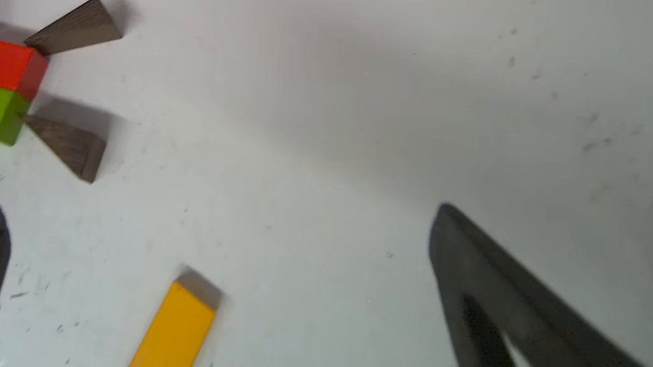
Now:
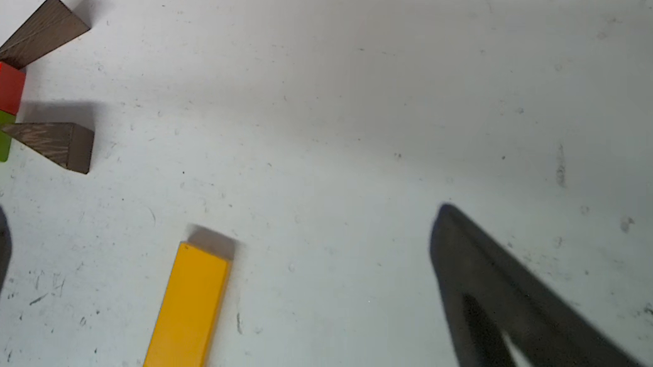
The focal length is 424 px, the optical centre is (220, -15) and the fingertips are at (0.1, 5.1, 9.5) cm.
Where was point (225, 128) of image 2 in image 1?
[234, 178]
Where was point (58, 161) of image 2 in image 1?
[70, 165]
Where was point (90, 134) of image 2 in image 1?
[103, 145]
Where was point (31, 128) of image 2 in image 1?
[52, 127]
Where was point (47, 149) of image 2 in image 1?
[64, 153]
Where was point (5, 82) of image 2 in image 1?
[31, 69]
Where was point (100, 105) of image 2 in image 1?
[117, 118]
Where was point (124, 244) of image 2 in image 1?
[115, 264]
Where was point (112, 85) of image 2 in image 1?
[133, 101]
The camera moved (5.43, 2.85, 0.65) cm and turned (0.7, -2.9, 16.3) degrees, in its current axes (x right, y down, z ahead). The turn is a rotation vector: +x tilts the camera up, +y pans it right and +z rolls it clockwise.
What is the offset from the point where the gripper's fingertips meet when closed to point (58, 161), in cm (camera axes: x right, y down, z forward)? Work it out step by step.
Same point in image 1: (70, 165)
Lens distortion: small
Corrected for the turn = (70, 165) rotated by (-0.7, 2.9, -16.3) degrees = (149, 200)
Parallax in x = 149 − 58 = 91 px
Pixels from centre = 149 − 220 = -71 px
Depth = (focal length × move right − pixels from centre × move ahead) / parallax = (424 × 5.43 − (-71) × 0.65) / 91 = (2302.32 − (-46.15)) / 91 = 2348.47 / 91 = 25.8 cm
Right of the camera ≈ -9.9 cm
Down from the camera ≈ 10.0 cm
From the fingertips = (right, down, depth) − fingertips = (-9.9, 10.0, 25.8) − (0.1, 5.1, 9.5) = (-10.0, 4.9, 16.3) cm
Between the fingers? no
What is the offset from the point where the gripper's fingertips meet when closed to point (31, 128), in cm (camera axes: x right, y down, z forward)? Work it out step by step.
Same point in image 1: (52, 127)
Lens distortion: small
Corrected for the turn = (52, 127) rotated by (-0.7, 2.9, -16.3) degrees = (122, 168)
Parallax in x = 122 − 31 = 91 px
Pixels from centre = 122 − 220 = -98 px
Depth = (focal length × move right − pixels from centre × move ahead) / parallax = (424 × 5.43 − (-98) × 0.65) / 91 = (2302.32 − (-63.7)) / 91 = 2366.02 / 91 = 26.0 cm
Right of the camera ≈ -11.5 cm
Down from the camera ≈ 8.2 cm
From the fingertips = (right, down, depth) − fingertips = (-11.5, 8.2, 26.0) − (0.1, 5.1, 9.5) = (-11.6, 3.1, 16.5) cm
Between the fingers? no
